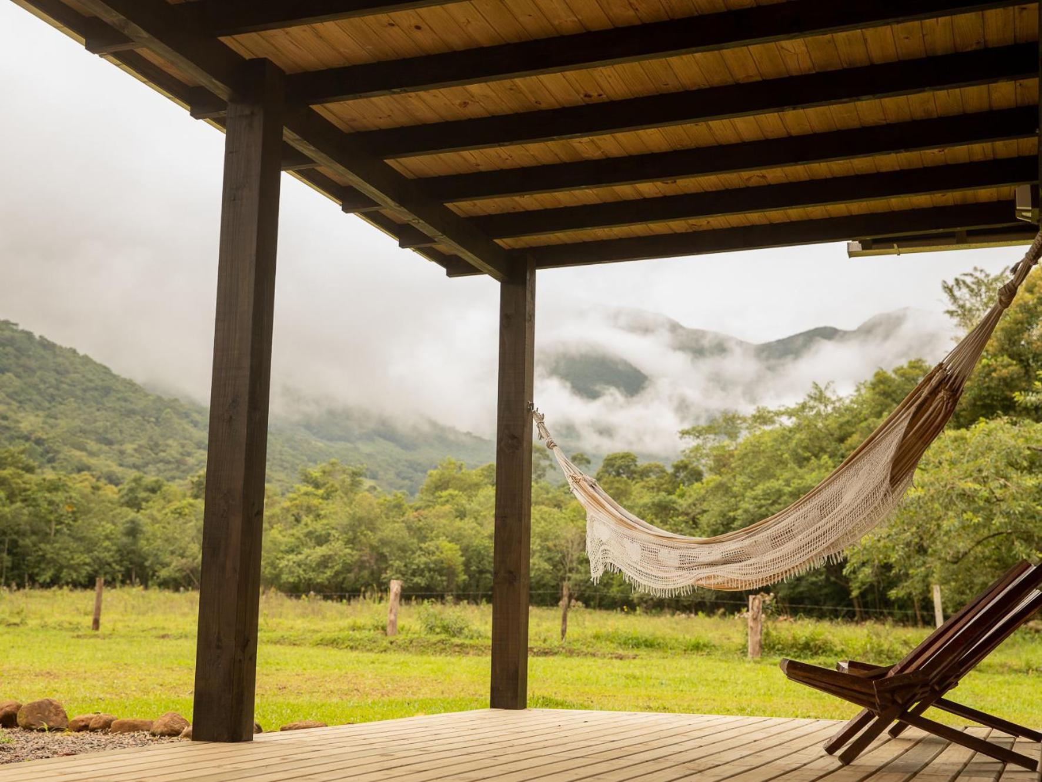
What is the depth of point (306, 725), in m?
4.508
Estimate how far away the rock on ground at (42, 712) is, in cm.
461.3
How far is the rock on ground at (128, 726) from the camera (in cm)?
445.3
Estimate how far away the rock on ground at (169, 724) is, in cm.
406.6
